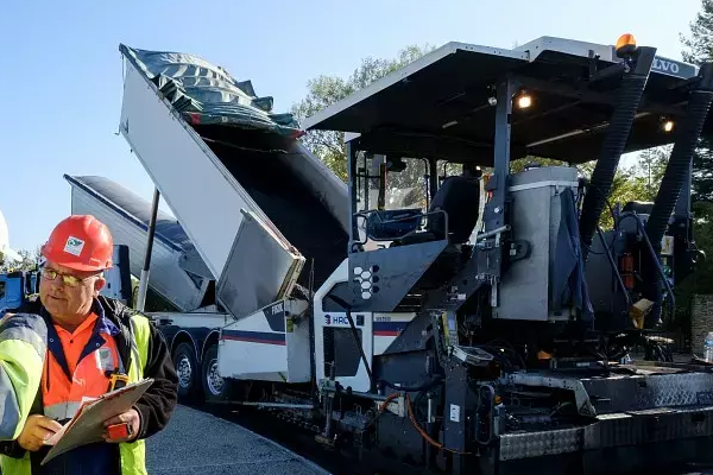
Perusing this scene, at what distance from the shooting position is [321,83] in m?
33.6

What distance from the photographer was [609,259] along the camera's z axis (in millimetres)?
5253

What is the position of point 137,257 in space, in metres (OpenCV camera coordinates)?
(-2.99, 0.25, 9.24)

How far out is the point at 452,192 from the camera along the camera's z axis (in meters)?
5.51

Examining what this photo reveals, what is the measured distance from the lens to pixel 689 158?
557 centimetres

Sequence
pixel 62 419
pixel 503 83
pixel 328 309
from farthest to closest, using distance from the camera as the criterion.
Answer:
pixel 328 309, pixel 503 83, pixel 62 419

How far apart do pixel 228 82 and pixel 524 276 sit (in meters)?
5.36

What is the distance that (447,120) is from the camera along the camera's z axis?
6089 millimetres

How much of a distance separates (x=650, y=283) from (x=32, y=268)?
947 cm

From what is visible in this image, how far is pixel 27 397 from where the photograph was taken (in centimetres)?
156

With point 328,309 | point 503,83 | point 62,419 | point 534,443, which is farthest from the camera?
point 328,309

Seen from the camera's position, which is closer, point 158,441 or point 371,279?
point 371,279

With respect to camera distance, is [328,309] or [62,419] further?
[328,309]

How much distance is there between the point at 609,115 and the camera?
6.11 meters

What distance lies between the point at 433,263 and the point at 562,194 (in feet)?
2.83

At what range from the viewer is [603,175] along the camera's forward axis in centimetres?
469

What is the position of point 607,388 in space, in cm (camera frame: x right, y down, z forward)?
(149, 94, 457)

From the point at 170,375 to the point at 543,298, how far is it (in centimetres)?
274

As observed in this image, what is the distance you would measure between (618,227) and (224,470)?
350 centimetres

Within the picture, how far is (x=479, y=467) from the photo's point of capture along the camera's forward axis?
425 cm

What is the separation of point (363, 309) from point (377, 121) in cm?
161

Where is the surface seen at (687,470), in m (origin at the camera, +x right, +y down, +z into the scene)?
(2.03, 1.48, 4.76)

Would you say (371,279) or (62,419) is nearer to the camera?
(62,419)
